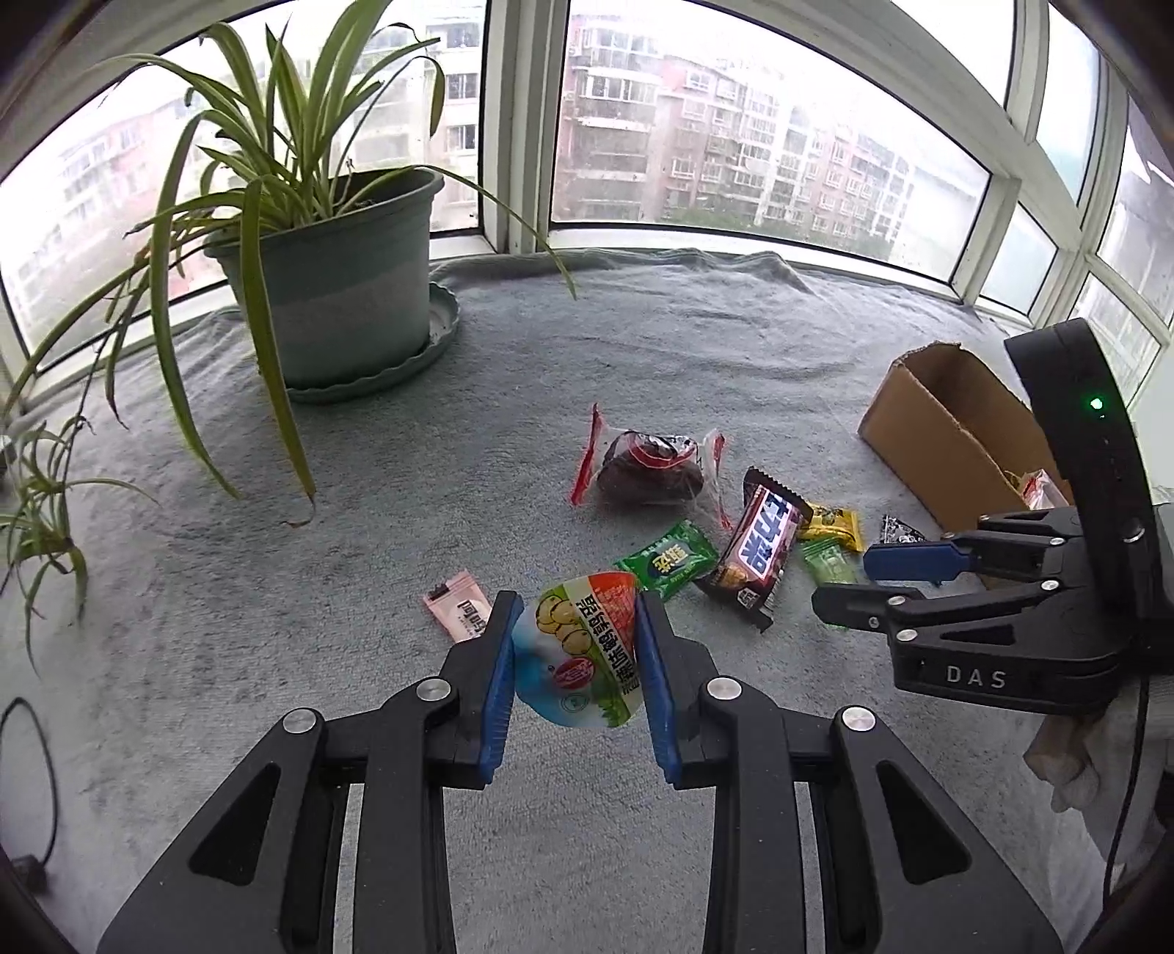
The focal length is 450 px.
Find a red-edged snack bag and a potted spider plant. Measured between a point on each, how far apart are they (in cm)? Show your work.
Red-edged snack bag: pixel (633, 468), depth: about 19.8 cm
Potted spider plant: pixel (323, 263), depth: about 17.7 cm
Offset across the image: about 18.2 cm
Depth offset = 19.8 - 17.7 = 2.1 cm
Straight-line distance = sqrt(offset across the image^2 + depth offset^2) = sqrt(18.2^2 + 2.1^2) = 18.3 cm
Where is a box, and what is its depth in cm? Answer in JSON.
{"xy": [943, 422], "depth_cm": 20.0}
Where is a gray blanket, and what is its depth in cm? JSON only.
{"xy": [221, 617], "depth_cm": 15.2}
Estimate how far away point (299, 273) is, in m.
0.175
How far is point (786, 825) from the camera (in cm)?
4.3
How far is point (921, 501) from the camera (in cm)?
23.3
